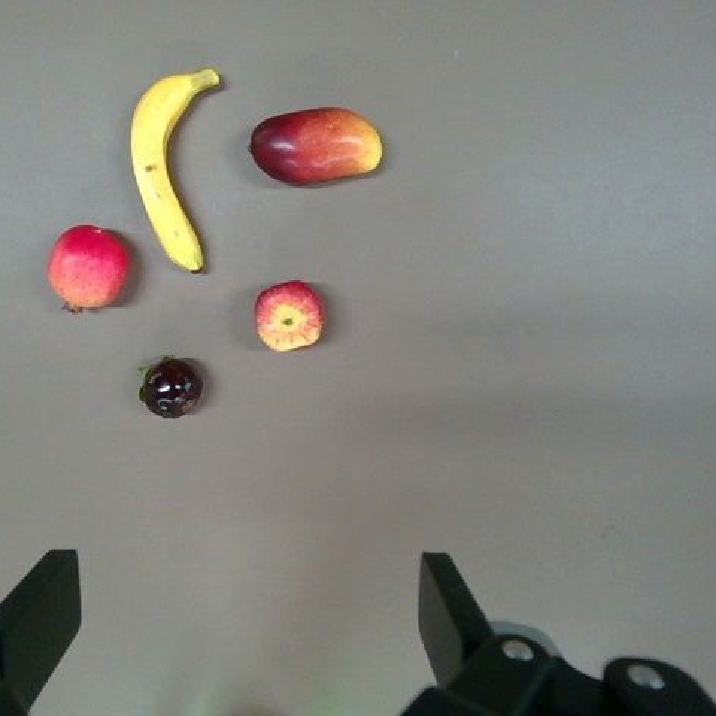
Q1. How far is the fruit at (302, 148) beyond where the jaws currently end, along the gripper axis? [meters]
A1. Around 0.376 meters.

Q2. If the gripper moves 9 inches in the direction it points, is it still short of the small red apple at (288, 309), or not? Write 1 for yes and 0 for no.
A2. 1

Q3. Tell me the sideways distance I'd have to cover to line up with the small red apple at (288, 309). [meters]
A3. 0.013 meters to the right.

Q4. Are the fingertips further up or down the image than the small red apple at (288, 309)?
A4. Down.

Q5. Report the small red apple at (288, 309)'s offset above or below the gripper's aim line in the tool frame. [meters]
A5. 0.080 meters up.

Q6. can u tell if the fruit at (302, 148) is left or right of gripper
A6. Right.

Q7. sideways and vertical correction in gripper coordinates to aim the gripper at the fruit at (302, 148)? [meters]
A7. 0.025 meters to the right, 0.224 meters up.

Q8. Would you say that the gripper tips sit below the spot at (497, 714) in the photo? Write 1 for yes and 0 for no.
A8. 0.

